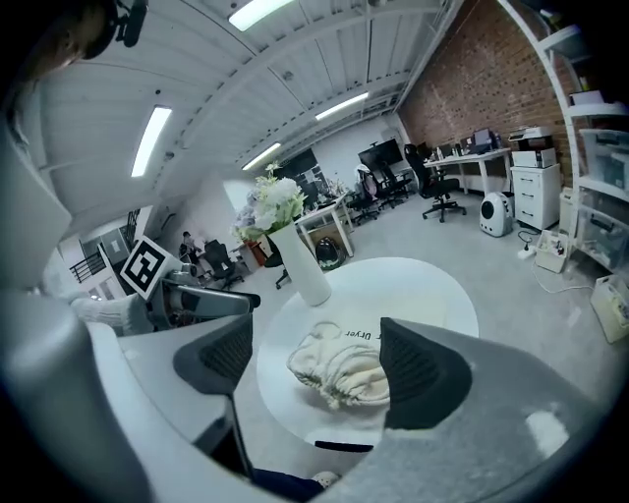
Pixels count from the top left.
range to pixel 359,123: 145.1 in
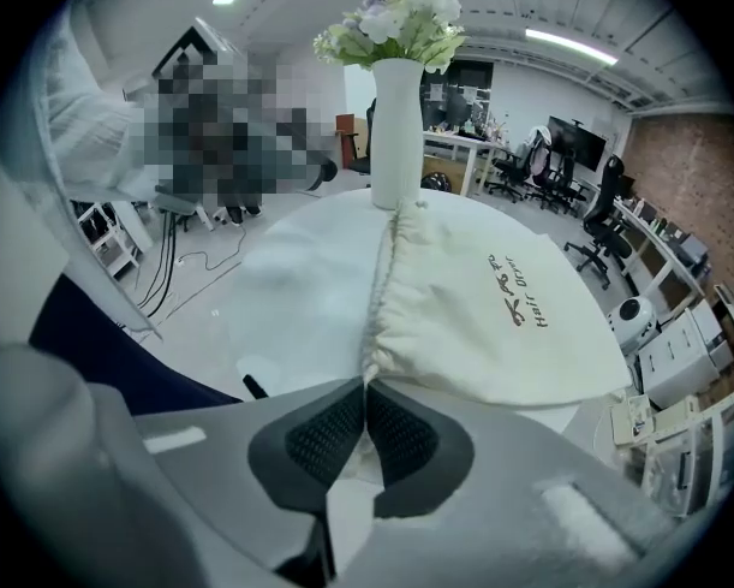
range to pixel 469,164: 49.2 in
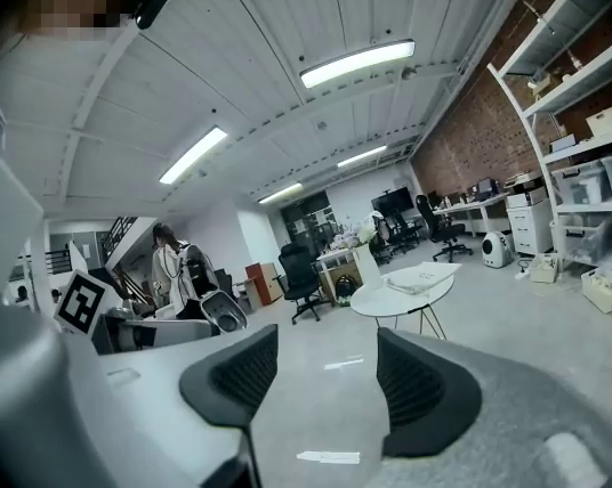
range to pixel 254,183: 161.8 in
